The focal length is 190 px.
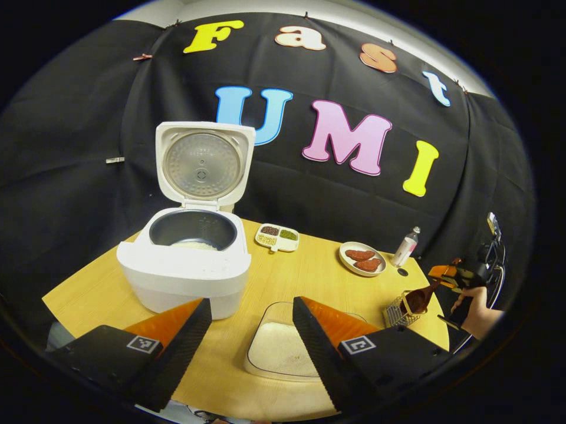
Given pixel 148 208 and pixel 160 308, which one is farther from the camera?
pixel 148 208

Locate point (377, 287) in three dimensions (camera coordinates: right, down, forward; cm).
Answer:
(33.3, 28.2, 53.7)

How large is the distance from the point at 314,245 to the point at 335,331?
648mm

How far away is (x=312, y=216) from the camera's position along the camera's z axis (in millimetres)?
845

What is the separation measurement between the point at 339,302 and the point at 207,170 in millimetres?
530

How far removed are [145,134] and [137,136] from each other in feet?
0.17

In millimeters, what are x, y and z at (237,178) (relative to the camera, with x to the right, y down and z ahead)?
(-111, -97, 455)

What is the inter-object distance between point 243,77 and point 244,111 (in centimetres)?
19.5

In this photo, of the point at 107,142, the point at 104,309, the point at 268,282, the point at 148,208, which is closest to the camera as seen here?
the point at 104,309

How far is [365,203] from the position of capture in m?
0.80

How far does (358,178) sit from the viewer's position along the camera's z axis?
2.482ft

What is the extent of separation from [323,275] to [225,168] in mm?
459

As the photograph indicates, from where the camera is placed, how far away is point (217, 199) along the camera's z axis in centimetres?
47.9

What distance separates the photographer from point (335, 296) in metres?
0.47

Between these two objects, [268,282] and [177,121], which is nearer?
[268,282]

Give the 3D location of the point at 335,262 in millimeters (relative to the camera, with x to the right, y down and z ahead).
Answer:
(193, 201, 638)

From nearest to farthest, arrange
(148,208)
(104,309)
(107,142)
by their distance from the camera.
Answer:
(104,309) → (107,142) → (148,208)

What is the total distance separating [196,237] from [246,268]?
0.30 meters

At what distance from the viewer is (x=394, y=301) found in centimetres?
39.8

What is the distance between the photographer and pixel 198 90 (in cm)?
62.0

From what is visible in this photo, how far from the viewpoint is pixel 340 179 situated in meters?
0.77

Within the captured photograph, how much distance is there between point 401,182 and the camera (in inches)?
29.01

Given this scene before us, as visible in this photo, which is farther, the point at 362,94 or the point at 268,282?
the point at 362,94
